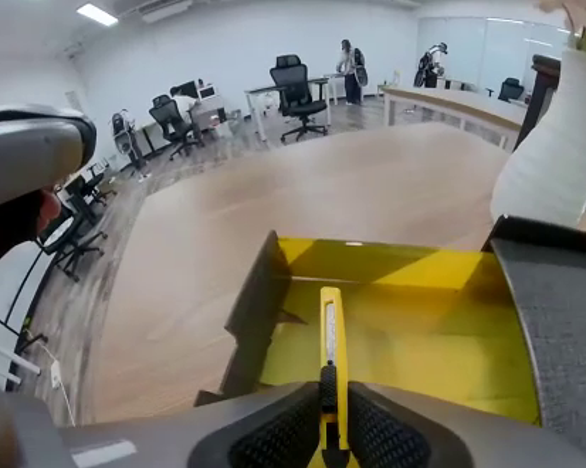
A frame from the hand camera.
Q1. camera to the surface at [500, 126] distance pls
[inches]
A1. 24.5 inches

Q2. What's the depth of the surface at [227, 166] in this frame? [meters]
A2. 0.435 meters

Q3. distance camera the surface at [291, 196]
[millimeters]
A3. 308 millimeters

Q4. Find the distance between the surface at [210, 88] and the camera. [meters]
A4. 4.018 meters

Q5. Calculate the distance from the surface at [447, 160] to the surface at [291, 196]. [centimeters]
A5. 29.9 centimeters

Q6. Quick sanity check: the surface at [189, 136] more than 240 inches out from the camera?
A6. No

